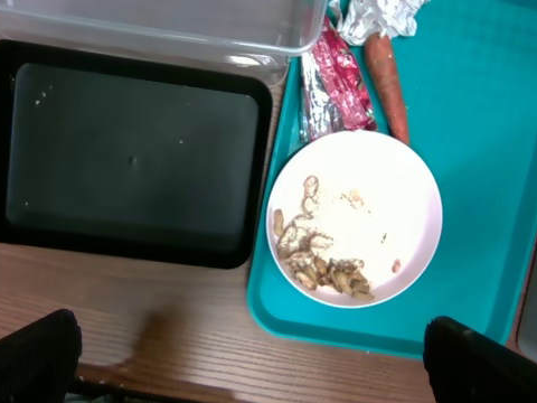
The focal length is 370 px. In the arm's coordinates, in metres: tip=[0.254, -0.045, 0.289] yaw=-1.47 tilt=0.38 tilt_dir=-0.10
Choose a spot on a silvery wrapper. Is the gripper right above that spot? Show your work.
Silvery wrapper: pixel (383, 17)
Where the gripper would land: (230, 211)
Error right in the picture ≈ 0.145 m
Error up in the picture ≈ 0.193 m
Picture right, in the arm's axes = (cos(yaw), sin(yaw)) = (cos(-1.47), sin(-1.47)) = (0.101, -0.995)
Picture up, in the arm's axes = (-sin(yaw), cos(yaw)) = (0.995, 0.101)
Move = error right * picture right + error up * picture up = 0.145 * (0.101, -0.995) + 0.193 * (0.995, 0.101) = (0.207, -0.125) m
Goal = tip + move = (0.254, -0.045) + (0.207, -0.125) = (0.461, -0.170) m
Length of the move = sqrt(0.207^2 + (-0.125)^2) = 0.242 m
Lined up (within 0.02 m)? 0.242 >= 0.02, so no
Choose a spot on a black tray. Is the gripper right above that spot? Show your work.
Black tray: pixel (116, 163)
Where the gripper would land: (230, 211)
Error right in the picture ≈ -0.118 m
Error up in the picture ≈ 0.049 m
Picture right, in the arm's axes = (cos(yaw), sin(yaw)) = (cos(-1.47), sin(-1.47)) = (0.101, -0.995)
Picture up, in the arm's axes = (-sin(yaw), cos(yaw)) = (0.995, 0.101)
Move = error right * picture right + error up * picture up = -0.118 * (0.101, -0.995) + 0.049 * (0.995, 0.101) = (0.037, 0.122) m
Goal = tip + move = (0.254, -0.045) + (0.037, 0.122) = (0.291, 0.077) m
Length of the move = sqrt(0.037^2 + 0.122^2) = 0.127 m
Lined up (within 0.02 m)? 0.127 >= 0.02, so no
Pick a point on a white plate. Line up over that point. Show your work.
White plate: pixel (356, 160)
Where the gripper would land: (230, 211)
Error right in the picture ≈ 0.132 m
Error up in the picture ≈ 0.055 m
Picture right, in the arm's axes = (cos(yaw), sin(yaw)) = (cos(-1.47), sin(-1.47)) = (0.101, -0.995)
Picture up, in the arm's axes = (-sin(yaw), cos(yaw)) = (0.995, 0.101)
Move = error right * picture right + error up * picture up = 0.132 * (0.101, -0.995) + 0.055 * (0.995, 0.101) = (0.068, -0.126) m
Goal = tip + move = (0.254, -0.045) + (0.068, -0.126) = (0.322, -0.171) m
Length of the move = sqrt(0.068^2 + (-0.126)^2) = 0.143 m
Lined up already (within 0.02 m)? 0.143 >= 0.02, so no
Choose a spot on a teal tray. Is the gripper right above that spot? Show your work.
Teal tray: pixel (490, 61)
Where the gripper would land: (230, 211)
Error right in the picture ≈ 0.280 m
Error up in the picture ≈ 0.166 m
Picture right, in the arm's axes = (cos(yaw), sin(yaw)) = (cos(-1.47), sin(-1.47)) = (0.101, -0.995)
Picture up, in the arm's axes = (-sin(yaw), cos(yaw)) = (0.995, 0.101)
Move = error right * picture right + error up * picture up = 0.280 * (0.101, -0.995) + 0.166 * (0.995, 0.101) = (0.193, -0.262) m
Goal = tip + move = (0.254, -0.045) + (0.193, -0.262) = (0.447, -0.307) m
Length of the move = sqrt(0.193^2 + (-0.262)^2) = 0.325 m
Lined up (within 0.02 m)? 0.325 >= 0.02, so no
